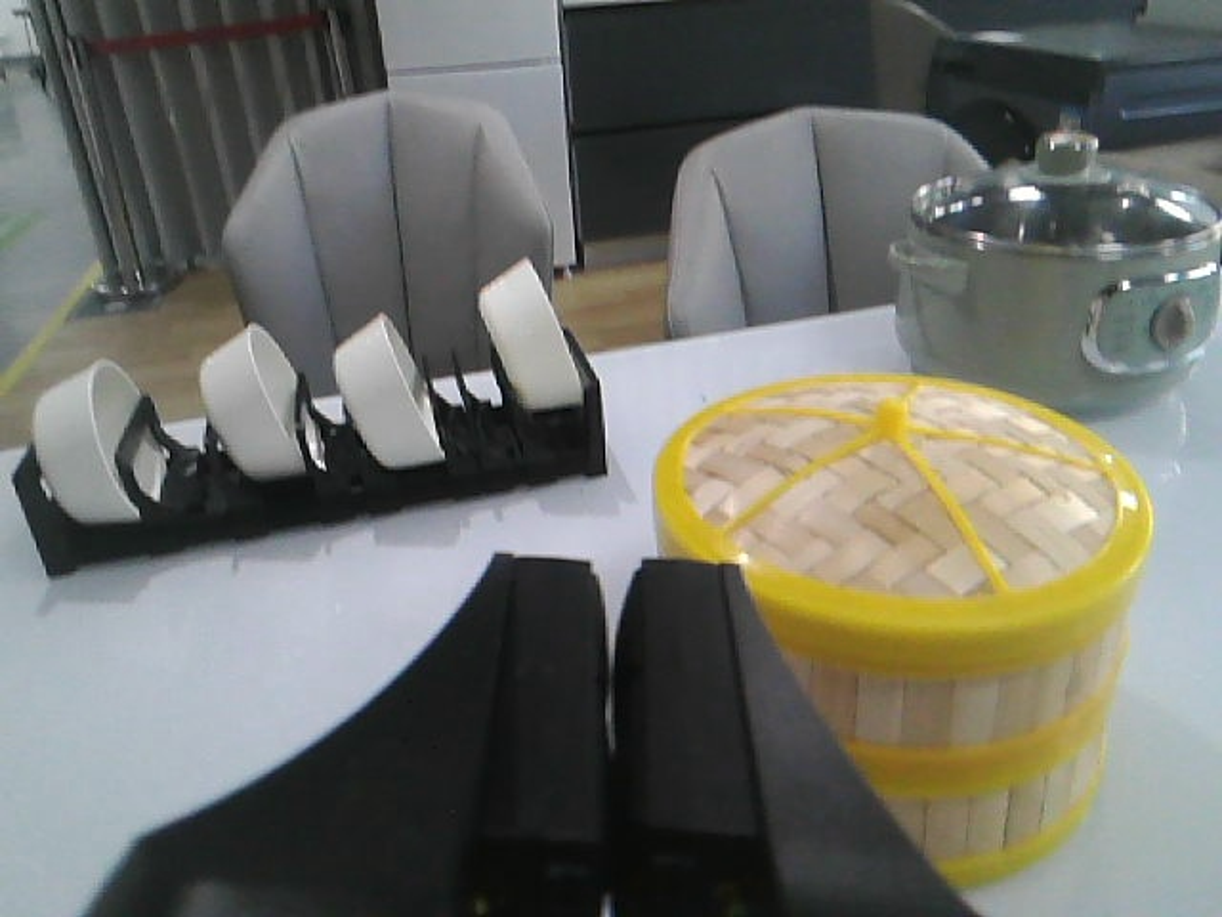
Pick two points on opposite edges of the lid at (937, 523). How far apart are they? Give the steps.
Real span ≈ 20.7 cm
Opposite edges: (659, 523), (1150, 523)
Span in pixels = 1150 - 659 = 491 px
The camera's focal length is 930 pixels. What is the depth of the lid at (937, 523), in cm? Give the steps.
Depth = focal length · real span / span in pixels = 930 · 20.7 / 491 = 39.2 cm
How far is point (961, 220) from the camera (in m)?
0.790
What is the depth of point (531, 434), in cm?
73.9
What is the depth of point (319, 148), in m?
1.458
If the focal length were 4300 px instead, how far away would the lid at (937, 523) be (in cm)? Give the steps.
Depth = focal length · real span / span in pixels = 4300 · 20.7 / 491 = 181.3 cm
